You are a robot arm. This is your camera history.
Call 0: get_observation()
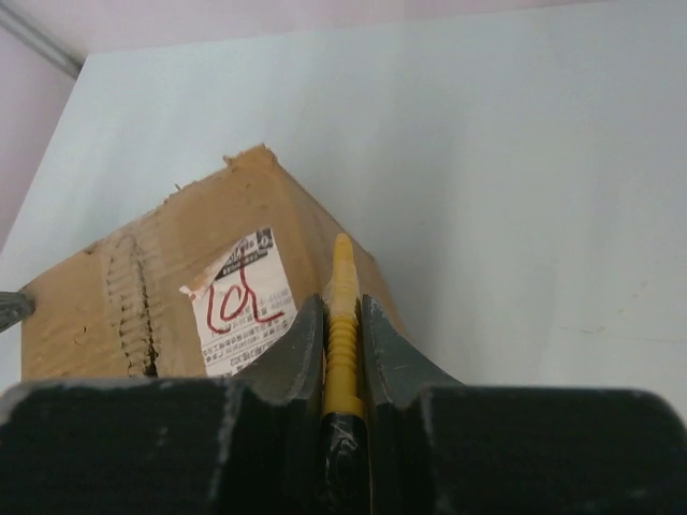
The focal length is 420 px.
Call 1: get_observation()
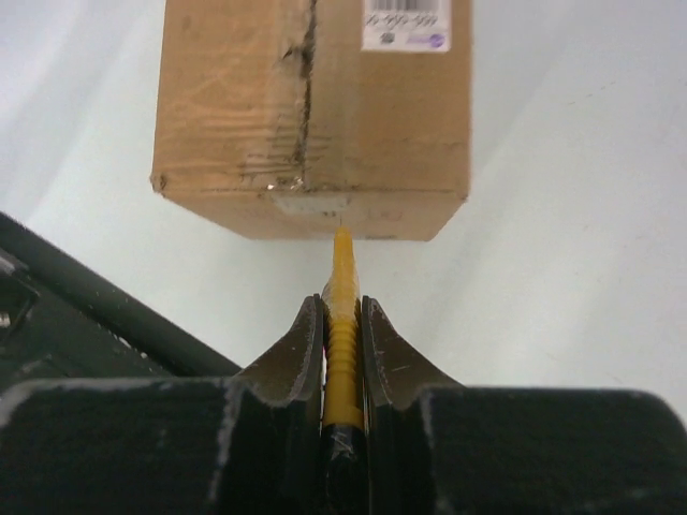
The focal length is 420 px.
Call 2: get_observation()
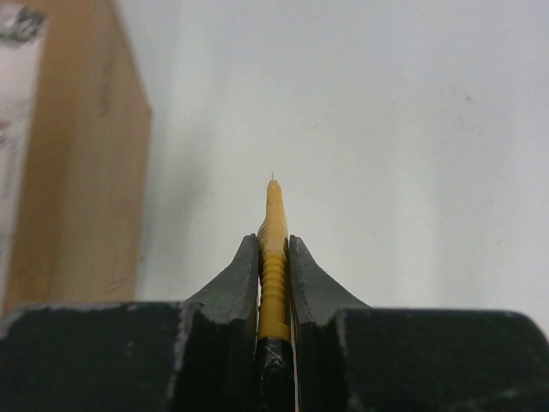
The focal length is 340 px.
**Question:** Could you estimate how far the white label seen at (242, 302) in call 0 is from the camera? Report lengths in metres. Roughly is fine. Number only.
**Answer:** 0.20

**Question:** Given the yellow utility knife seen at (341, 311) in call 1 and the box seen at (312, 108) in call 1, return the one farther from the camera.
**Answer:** box

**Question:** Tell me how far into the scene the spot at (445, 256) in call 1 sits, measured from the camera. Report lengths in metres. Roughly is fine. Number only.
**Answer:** 0.42

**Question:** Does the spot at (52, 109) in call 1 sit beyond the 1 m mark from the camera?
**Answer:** Nope.

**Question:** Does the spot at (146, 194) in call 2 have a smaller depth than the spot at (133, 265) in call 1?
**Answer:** Yep.

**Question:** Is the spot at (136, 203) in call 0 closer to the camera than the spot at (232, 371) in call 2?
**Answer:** Nope.

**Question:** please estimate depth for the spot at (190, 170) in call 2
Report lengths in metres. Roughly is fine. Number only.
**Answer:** 0.32

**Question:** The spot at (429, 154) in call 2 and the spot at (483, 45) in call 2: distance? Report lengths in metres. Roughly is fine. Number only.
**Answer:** 0.18

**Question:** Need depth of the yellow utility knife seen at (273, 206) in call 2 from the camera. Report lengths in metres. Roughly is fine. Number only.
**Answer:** 0.16

